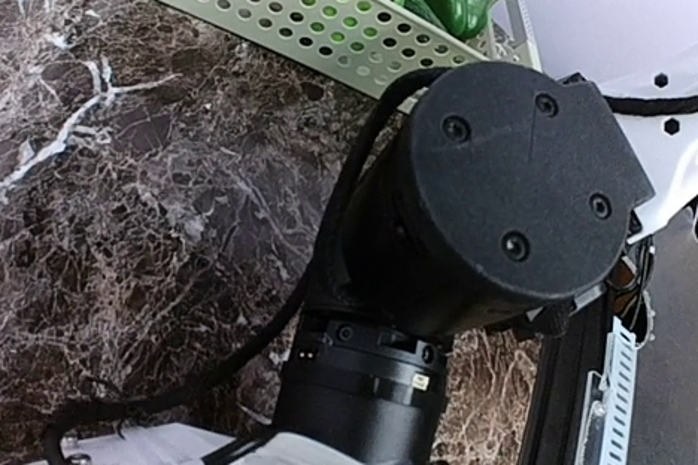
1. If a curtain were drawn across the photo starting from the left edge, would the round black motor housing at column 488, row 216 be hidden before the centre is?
no
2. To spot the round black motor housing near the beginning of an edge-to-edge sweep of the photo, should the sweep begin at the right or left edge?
right
